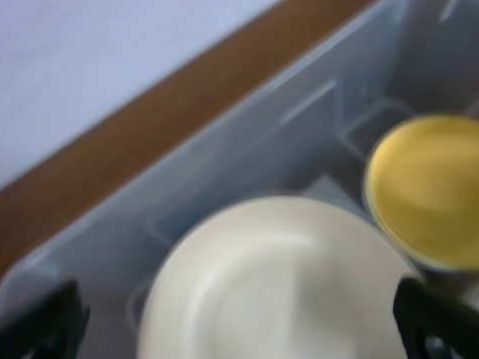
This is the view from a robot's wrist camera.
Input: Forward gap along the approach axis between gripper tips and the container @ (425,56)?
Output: Roughly 227 mm ahead of the tips.
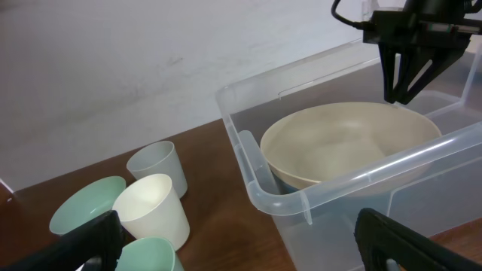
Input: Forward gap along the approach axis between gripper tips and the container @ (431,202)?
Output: Roughly 86 mm ahead of the tips.
